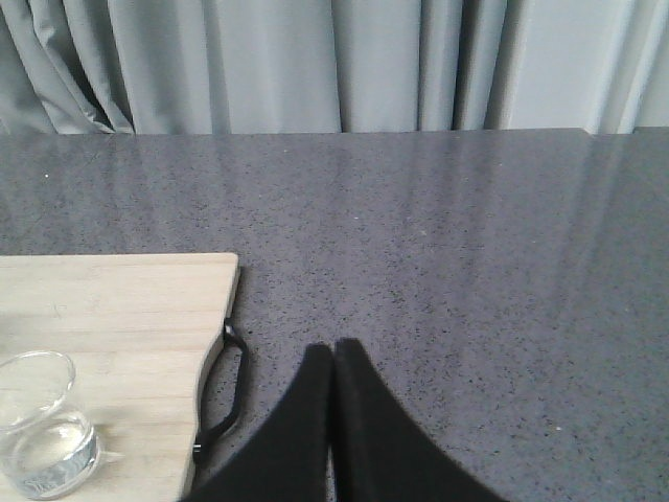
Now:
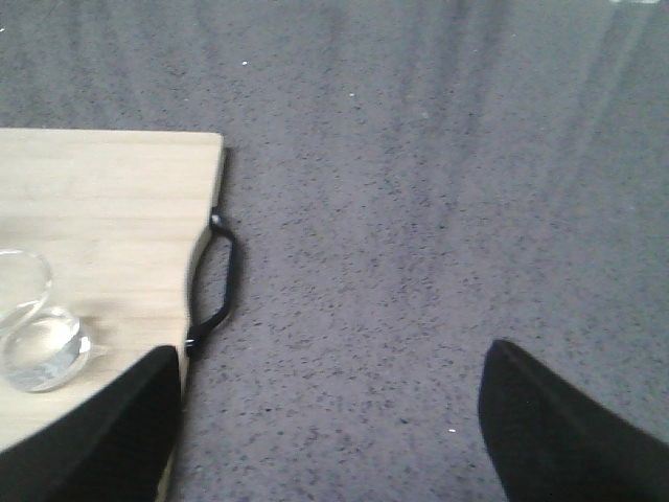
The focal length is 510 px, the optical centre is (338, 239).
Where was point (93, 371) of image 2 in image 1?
[101, 478]
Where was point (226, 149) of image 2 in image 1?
[240, 267]
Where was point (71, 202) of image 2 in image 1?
[95, 317]
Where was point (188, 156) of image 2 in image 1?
[205, 273]
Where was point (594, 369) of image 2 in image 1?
[607, 468]
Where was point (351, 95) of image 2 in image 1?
[356, 218]
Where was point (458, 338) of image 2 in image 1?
[466, 439]
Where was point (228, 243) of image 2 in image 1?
[239, 352]
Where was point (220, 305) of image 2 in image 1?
[228, 412]
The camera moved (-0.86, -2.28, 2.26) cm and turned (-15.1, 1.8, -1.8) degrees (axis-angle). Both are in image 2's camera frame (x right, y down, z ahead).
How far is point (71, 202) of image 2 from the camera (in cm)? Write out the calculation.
Same point in image 1: (95, 317)
Lens distortion: small
Corrected for the turn = (95, 317) rotated by (15.1, -1.8, 1.8) degrees = (76, 174)
Disparity in y = 174 − 202 = -28 px
Pixels from centre = 174 − 239 = -65 px
Depth = (focal length × move down − pixels from centre × move ahead) ÷ disparity = (510 × (-2.28) − (-65) × 2.26) ÷ (-28) = (-1162.8 − (-146.9)) ÷ (-28) = -1015.9 ÷ (-28) = 36.3 cm
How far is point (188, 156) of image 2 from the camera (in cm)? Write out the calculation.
Same point in image 1: (205, 273)
Lens distortion: small
Corrected for the turn = (205, 273) rotated by (15.1, -1.8, 1.8) degrees = (186, 132)
Disparity in y = 132 − 156 = -24 px
Pixels from centre = 132 − 239 = -107 px
Depth = (focal length × move down − pixels from centre × move ahead) ÷ disparity = (510 × (-2.28) − (-107) × 2.26) ÷ (-24) = (-1162.8 − (-241.82)) ÷ (-24) = -920.98 ÷ (-24) = 38.4 cm
